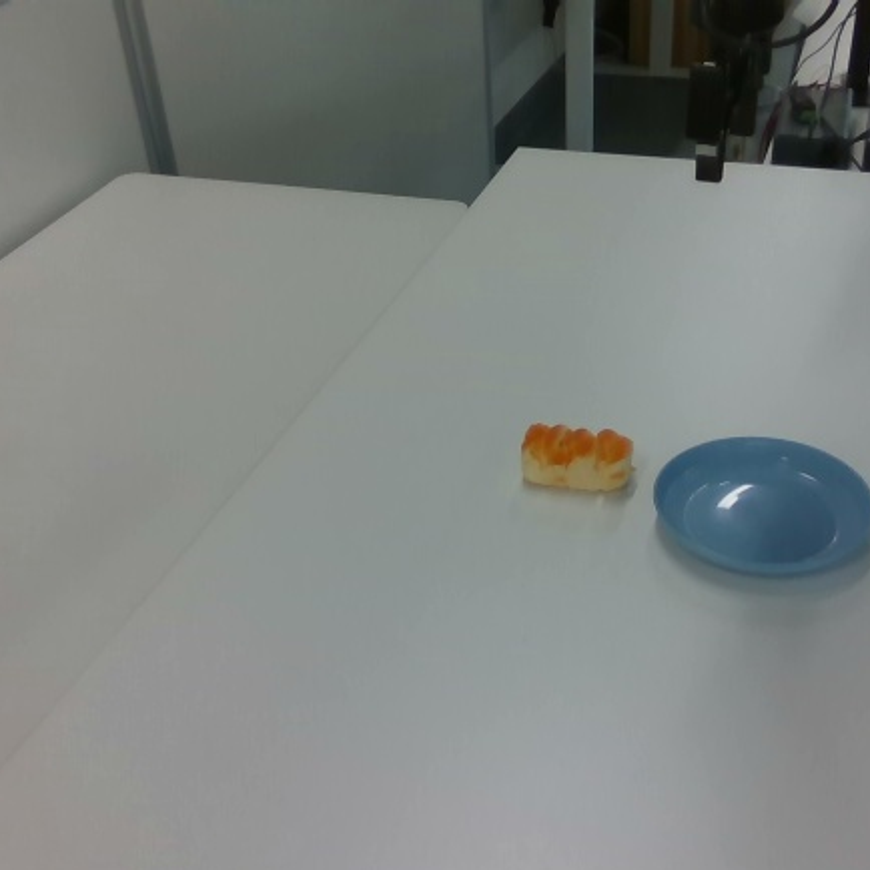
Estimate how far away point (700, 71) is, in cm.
93.4
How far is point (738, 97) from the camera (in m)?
0.964
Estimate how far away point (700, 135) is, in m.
0.959
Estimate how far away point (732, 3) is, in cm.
92.3
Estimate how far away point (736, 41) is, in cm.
94.8
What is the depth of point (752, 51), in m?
0.982
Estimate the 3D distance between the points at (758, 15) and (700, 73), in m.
0.060
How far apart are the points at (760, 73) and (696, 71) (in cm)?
10.3
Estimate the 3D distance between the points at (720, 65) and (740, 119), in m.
0.138
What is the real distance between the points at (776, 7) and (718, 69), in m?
0.066
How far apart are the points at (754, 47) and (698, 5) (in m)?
0.069
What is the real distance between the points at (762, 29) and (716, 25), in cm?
3.5
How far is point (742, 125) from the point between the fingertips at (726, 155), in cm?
4.4
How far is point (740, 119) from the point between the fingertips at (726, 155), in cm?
4.5
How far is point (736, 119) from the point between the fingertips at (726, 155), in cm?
4.5
